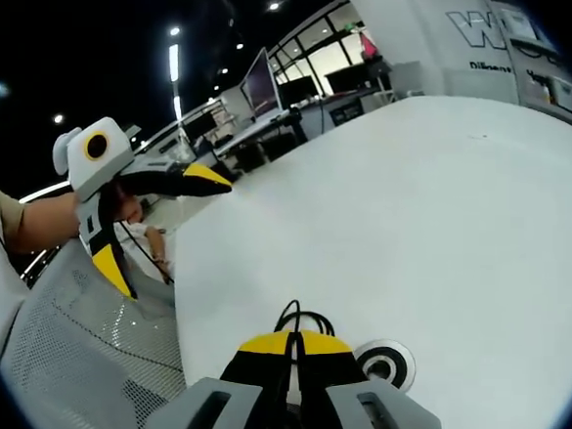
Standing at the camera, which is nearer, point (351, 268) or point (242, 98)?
point (351, 268)

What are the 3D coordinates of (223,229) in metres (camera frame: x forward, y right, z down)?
(0.357, -0.112, 0.025)

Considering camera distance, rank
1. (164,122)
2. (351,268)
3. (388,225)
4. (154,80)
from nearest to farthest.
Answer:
(351,268)
(388,225)
(154,80)
(164,122)

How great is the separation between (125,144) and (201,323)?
0.687ft

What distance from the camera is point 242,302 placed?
0.639ft

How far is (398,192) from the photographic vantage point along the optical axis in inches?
9.09

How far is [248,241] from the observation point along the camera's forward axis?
286mm

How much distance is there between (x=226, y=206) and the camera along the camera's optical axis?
0.447 m

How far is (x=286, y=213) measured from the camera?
0.998 ft

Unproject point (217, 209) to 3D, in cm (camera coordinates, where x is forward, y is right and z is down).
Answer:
(46.1, -15.9, -1.2)

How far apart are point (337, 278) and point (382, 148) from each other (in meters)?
0.301

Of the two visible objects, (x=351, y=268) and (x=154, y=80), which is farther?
(x=154, y=80)

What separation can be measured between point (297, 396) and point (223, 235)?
27.9 cm

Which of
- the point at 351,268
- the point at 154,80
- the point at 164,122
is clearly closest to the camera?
the point at 351,268

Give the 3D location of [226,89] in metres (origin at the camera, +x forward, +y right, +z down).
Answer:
(3.861, -1.342, -2.803)

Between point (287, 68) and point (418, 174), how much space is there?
4.495 meters

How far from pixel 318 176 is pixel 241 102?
178.73 inches

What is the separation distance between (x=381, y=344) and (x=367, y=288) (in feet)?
0.198

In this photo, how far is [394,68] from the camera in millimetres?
1594

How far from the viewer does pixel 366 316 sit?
130mm

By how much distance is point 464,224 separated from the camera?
0.145 m

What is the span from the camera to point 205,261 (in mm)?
295

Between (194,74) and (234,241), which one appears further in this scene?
(194,74)
